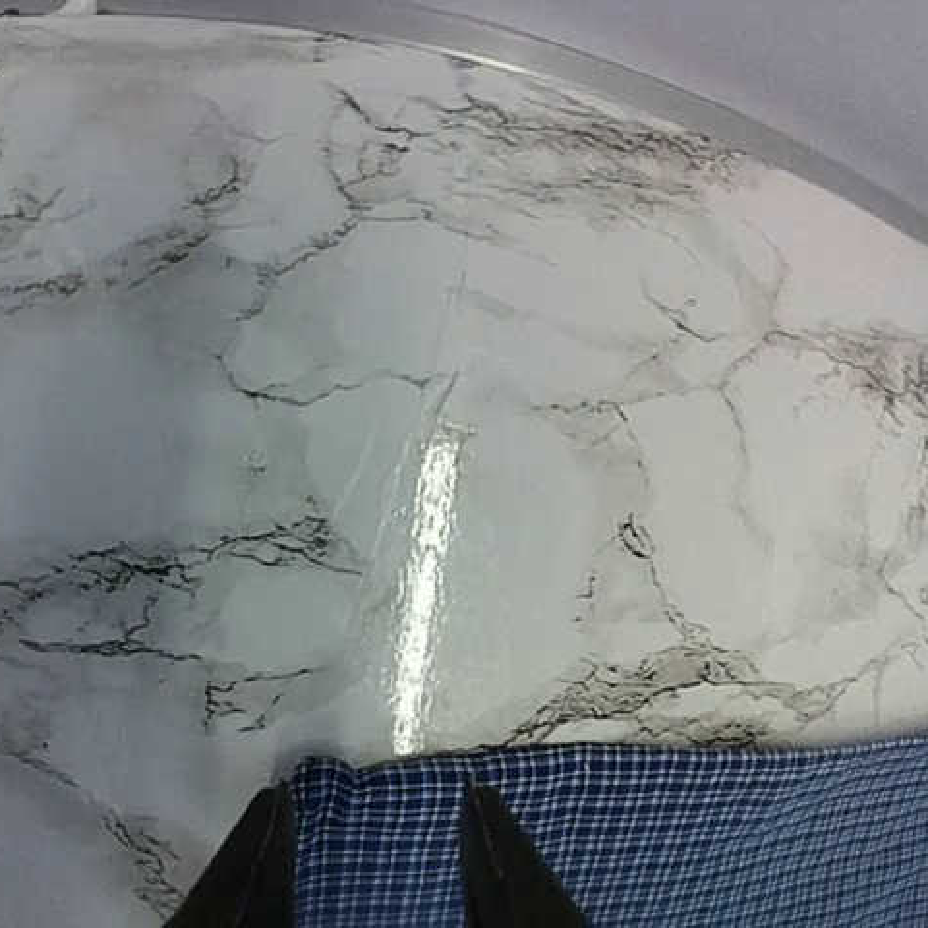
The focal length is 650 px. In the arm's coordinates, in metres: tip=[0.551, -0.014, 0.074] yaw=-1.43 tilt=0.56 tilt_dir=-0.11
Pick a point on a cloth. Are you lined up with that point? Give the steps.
Cloth: pixel (658, 836)
Where the gripper would land: (338, 713)
Gap right in the image ≈ 0.094 m
Gap up in the image ≈ -0.049 m
Image right, in the arm's axes = (cos(yaw), sin(yaw)) = (cos(-1.43), sin(-1.43)) = (0.140, -0.990)
Image up, in the arm's axes = (-sin(yaw), cos(yaw)) = (0.990, 0.140)
Move = gap right × image right + gap up × image up = 0.094 × (0.140, -0.990) + (-0.049) × (0.990, 0.140) = (-0.035, -0.100) m
Target = tip + move = (0.551, -0.014) + (-0.035, -0.100) = (0.516, -0.114) m
Length of the move = √((-0.035)² + (-0.100)²) = 0.106 m
Lined up (within 0.02 m)? 0.106 ≥ 0.02, so no
